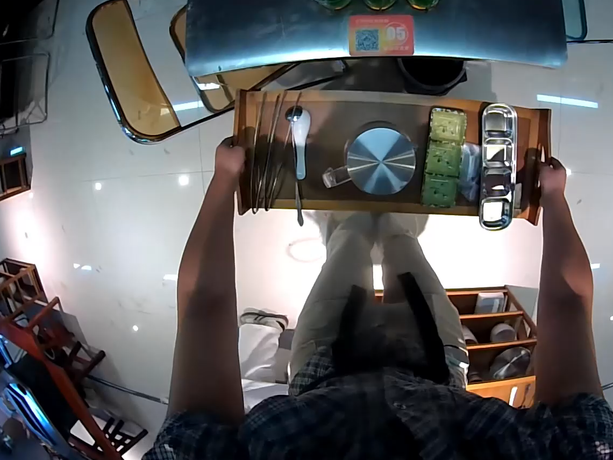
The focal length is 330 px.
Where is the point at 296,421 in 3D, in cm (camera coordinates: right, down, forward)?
(-1.5, 15.1, 23.0)

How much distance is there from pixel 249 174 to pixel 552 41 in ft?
2.299

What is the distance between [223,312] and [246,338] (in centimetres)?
116.3

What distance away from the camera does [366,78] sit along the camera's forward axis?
1.194 m

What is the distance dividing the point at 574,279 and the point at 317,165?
0.516 m

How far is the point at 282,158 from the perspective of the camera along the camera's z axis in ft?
2.225

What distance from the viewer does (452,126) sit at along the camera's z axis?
588 mm

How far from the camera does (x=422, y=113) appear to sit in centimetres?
59.2

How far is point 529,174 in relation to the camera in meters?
0.591

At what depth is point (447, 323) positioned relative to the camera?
1.840ft

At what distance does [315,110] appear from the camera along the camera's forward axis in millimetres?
628

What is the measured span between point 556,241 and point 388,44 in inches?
17.82

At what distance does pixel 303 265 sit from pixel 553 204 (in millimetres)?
1201

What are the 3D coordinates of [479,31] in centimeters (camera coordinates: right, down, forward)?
(31.3, -38.2, 48.0)

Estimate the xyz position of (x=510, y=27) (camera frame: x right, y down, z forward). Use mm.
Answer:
(383, -401, 464)

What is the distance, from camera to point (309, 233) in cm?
144.3

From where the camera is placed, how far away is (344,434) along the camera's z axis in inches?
8.61
